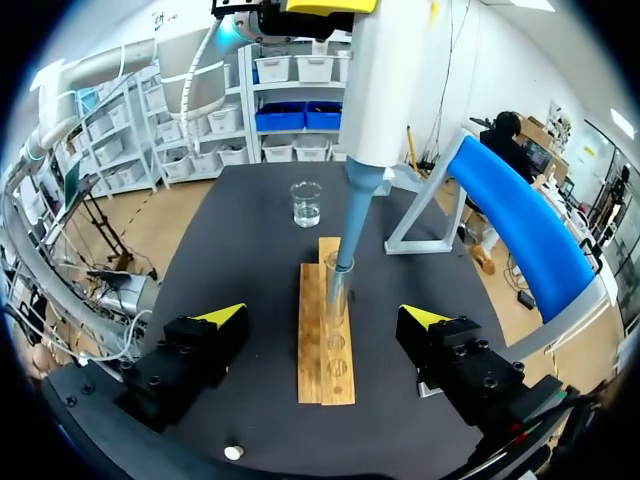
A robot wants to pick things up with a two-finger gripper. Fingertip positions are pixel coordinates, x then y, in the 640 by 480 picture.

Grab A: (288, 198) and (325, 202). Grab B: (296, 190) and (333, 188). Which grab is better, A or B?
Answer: A

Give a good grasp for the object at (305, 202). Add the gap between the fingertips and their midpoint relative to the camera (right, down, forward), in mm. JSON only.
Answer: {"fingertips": [[287, 202], [325, 200]], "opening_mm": 83, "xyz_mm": [-38, -70, 452]}

